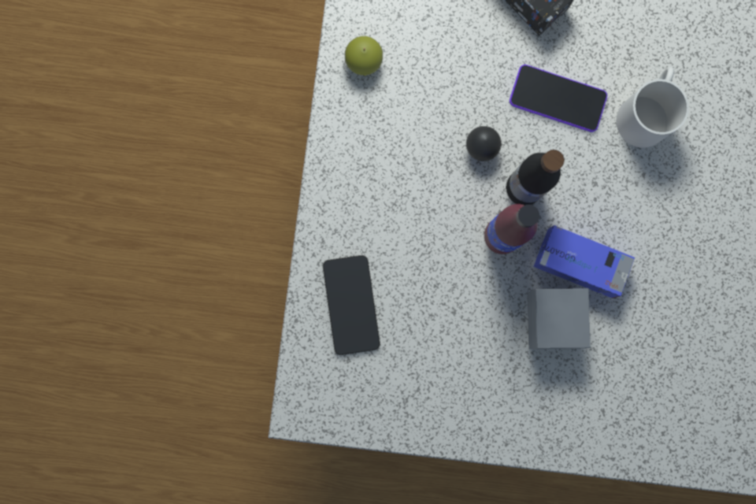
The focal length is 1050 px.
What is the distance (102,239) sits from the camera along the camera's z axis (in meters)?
2.330

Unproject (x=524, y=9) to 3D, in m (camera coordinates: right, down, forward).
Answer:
(0.235, -0.389, 1.686)

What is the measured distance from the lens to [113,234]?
2.332m

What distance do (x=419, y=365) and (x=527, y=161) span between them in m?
0.365

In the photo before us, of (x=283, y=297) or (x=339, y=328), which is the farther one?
(x=283, y=297)

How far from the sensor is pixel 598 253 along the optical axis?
1.632m

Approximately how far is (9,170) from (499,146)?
1225 mm

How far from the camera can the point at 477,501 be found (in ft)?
7.551

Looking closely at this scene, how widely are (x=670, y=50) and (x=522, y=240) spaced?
18.09 inches

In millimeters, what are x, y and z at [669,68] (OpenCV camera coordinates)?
(457, -288, 1641)

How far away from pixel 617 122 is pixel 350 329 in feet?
1.794

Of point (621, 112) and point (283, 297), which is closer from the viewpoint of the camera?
point (621, 112)

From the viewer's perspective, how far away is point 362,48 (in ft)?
5.395

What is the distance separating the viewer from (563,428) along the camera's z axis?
1.651 meters

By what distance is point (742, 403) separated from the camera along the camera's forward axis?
166.7 cm

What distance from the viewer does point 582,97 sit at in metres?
1.701
